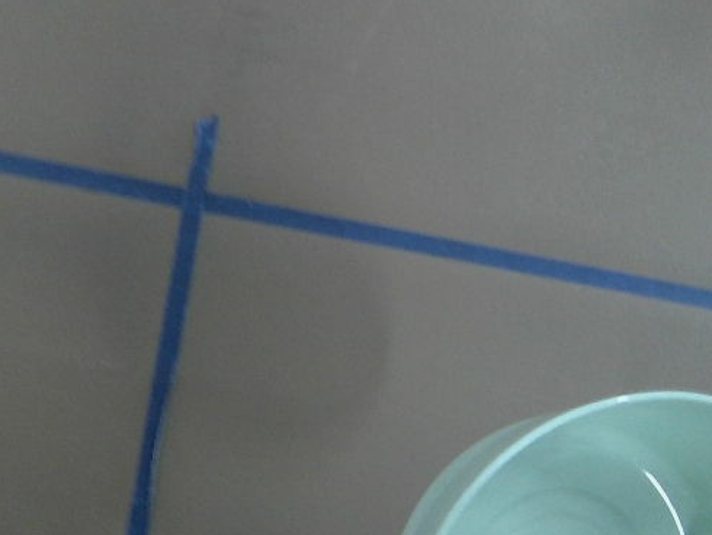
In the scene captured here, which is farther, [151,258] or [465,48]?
[465,48]

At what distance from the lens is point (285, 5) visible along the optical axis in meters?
0.363

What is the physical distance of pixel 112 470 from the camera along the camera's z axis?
31.8 cm

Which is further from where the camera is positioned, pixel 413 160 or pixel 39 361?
pixel 413 160

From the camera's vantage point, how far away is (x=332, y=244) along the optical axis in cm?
35.4

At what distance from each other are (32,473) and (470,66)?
30.9 cm

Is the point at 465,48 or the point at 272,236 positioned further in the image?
the point at 465,48

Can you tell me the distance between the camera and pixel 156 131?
13.42 inches

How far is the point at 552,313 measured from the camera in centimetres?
36.3

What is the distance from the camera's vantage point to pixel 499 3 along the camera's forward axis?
39.1 centimetres

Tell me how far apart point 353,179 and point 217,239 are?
0.258 feet

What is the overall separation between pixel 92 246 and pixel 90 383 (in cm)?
6.7

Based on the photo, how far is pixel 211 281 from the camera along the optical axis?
0.338 meters

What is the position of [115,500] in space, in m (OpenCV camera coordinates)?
(-0.114, 0.111, 0.316)

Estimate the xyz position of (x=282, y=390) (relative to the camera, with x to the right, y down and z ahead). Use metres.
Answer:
(-0.037, 0.062, 0.337)

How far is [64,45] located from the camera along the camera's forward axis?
1.114ft

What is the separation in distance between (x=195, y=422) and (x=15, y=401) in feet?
0.279

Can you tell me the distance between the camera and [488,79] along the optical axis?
0.383 metres

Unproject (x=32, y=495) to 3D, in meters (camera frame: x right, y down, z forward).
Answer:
(-0.152, 0.107, 0.312)

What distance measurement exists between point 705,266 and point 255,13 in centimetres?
28.0

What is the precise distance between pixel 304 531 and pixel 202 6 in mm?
273
